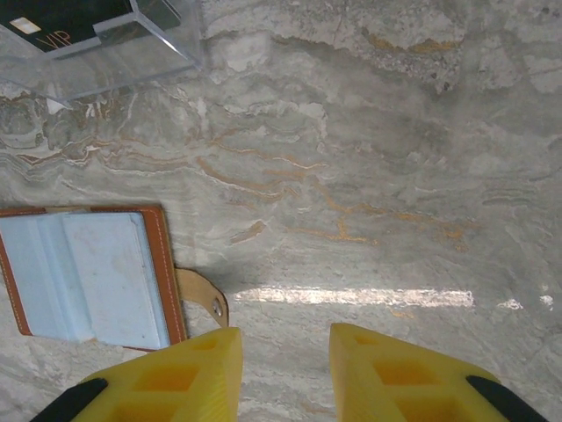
Input: Say which is more distant from the camera: point <438, 205> or point <204, 172>.
Output: point <204, 172>
Input: Measure the straight-line distance from the dark card seen at <61, 26> to point <438, 205>. [inches]
Output: 7.9 in
Input: Range to the dark card seen at <61, 26> in inches?
Output: 6.7 in
Input: From point <321, 344>, how far is point <248, 326> in inches?
Output: 1.8 in
